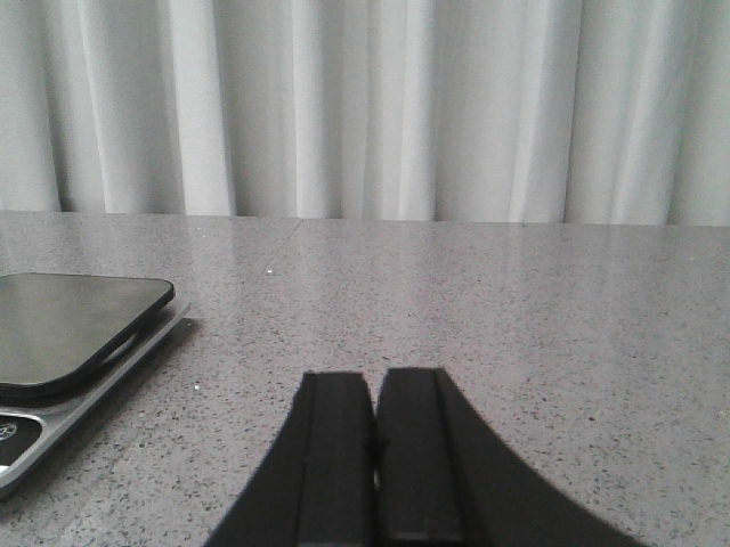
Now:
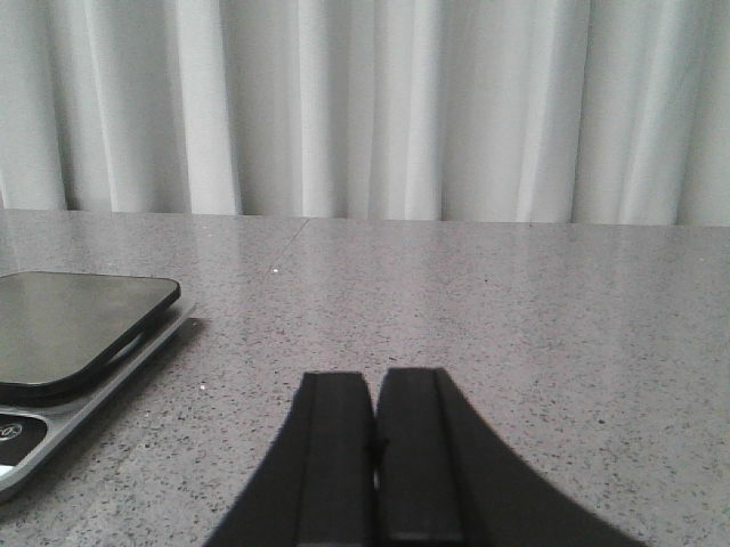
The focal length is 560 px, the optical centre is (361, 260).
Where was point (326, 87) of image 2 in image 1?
[320, 88]
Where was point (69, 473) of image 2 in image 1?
[63, 473]
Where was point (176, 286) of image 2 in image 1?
[170, 287]
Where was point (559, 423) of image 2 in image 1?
[550, 420]
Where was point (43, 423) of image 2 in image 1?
[38, 423]
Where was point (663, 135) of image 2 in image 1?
[654, 135]
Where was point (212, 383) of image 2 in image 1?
[206, 383]
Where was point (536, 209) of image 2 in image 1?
[529, 209]
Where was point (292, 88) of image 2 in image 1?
[286, 89]
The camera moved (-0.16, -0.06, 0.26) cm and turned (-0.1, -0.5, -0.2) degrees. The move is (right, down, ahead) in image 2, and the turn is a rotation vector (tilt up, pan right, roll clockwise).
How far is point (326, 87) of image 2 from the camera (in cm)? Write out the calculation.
In image 1: (320, 88)
Lens distortion: small
With the camera's turn undone = (320, 88) rotated by (0.1, 0.5, 0.2) degrees = (325, 87)
Shift in x = 325 - 326 = -1 px, too small to triangulate
Depth ≈ 68.5 cm
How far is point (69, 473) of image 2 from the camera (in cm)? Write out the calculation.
In image 1: (63, 473)
Lens distortion: small
With the camera's turn undone = (63, 473) rotated by (0.1, 0.5, 0.2) degrees = (69, 470)
Shift in y = 470 - 473 = -3 px, too small to triangulate
Depth ≈ 26.4 cm
